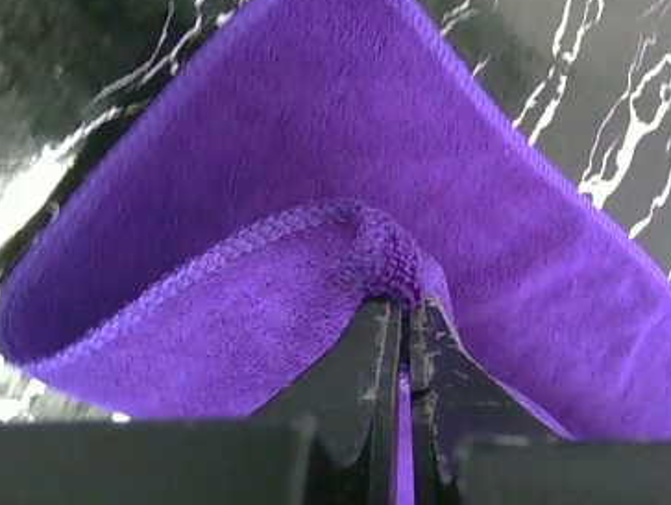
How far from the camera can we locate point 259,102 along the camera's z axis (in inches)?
8.09

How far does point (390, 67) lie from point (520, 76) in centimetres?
5.6

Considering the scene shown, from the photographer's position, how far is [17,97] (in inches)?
7.10

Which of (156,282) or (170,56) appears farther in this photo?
(156,282)

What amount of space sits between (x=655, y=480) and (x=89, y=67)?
7.04 inches

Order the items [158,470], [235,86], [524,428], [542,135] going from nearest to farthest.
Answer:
[158,470] → [524,428] → [235,86] → [542,135]

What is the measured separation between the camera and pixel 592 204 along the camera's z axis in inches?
11.37

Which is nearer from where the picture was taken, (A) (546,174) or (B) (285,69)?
(B) (285,69)

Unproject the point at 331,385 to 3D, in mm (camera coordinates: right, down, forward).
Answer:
(0, 17, 93)

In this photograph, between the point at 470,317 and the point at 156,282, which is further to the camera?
the point at 470,317

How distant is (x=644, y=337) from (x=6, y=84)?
0.29m

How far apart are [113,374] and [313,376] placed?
0.11 m

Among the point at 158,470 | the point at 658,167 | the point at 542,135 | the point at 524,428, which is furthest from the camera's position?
the point at 658,167

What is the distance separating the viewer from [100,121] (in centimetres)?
19.1

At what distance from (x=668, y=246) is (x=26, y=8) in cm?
28.2

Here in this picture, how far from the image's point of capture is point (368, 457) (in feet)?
0.23

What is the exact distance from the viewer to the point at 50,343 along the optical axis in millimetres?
202

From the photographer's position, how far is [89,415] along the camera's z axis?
226 mm

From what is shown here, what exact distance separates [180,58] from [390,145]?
0.236 feet

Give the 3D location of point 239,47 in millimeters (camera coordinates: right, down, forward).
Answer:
(-26, -55, 196)

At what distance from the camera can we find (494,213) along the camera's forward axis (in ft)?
0.86

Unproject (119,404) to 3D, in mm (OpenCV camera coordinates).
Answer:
(-57, 40, 203)

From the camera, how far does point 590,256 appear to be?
29.6 centimetres
